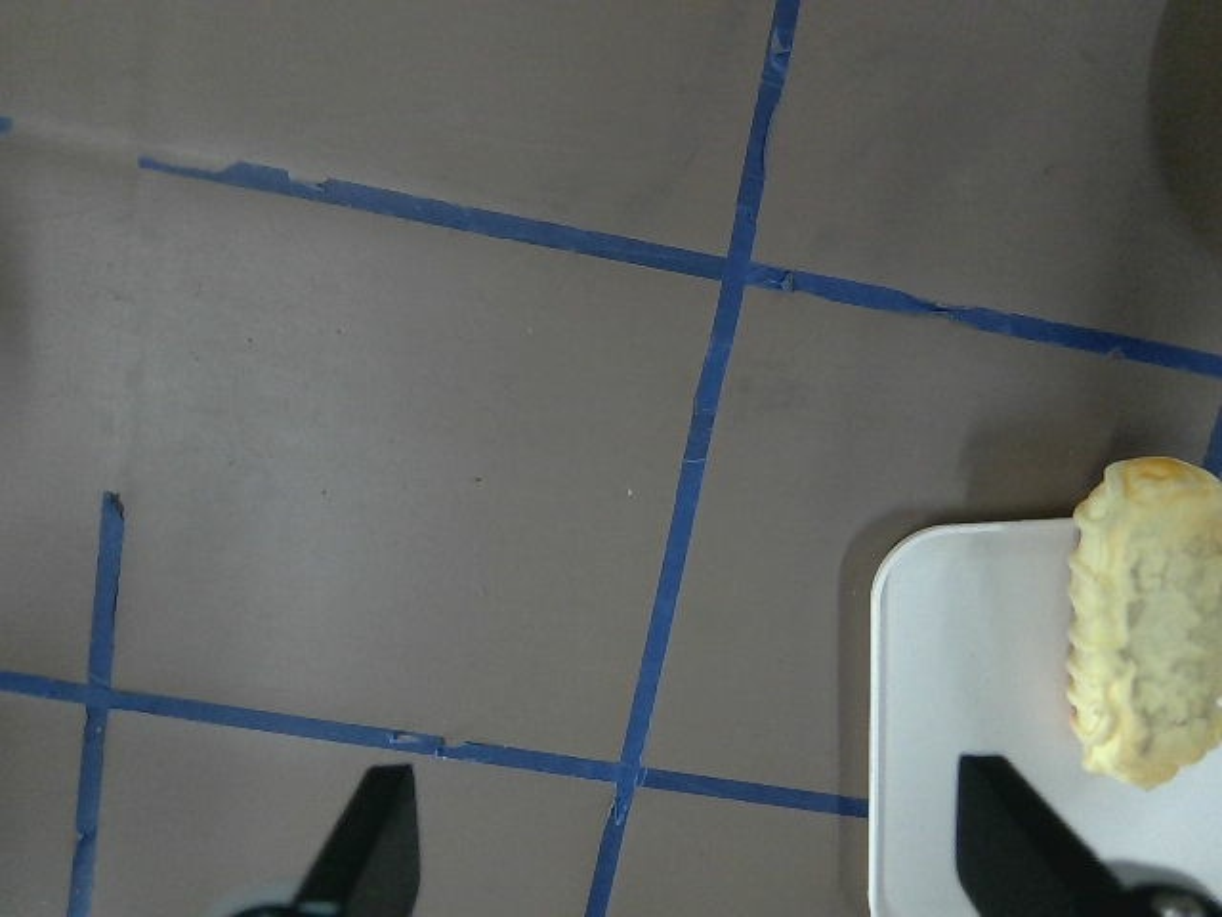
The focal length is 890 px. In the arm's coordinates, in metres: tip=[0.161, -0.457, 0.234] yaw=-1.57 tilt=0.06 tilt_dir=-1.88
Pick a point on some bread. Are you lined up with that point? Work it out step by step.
Bread: pixel (1148, 558)
Spot straight below the gripper: (614, 520)
Error right in the image ≈ 0.214 m
Error up in the image ≈ -0.014 m
Image right, in the arm's axes = (cos(yaw), sin(yaw)) = (cos(-1.57), sin(-1.57)) = (0.001, -1.000)
Image up, in the arm's axes = (-sin(yaw), cos(yaw)) = (1.000, 0.001)
Move = error right * image right + error up * image up = 0.214 * (0.001, -1.000) + (-0.014) * (1.000, 0.001) = (-0.014, -0.214) m
Target = tip + move = (0.161, -0.457) + (-0.014, -0.214) = (0.147, -0.671) m
Distance to move = sqrt((-0.014)^2 + (-0.214)^2) = 0.214 m
Lined up (within 0.02 m)? 0.214 >= 0.02, so no
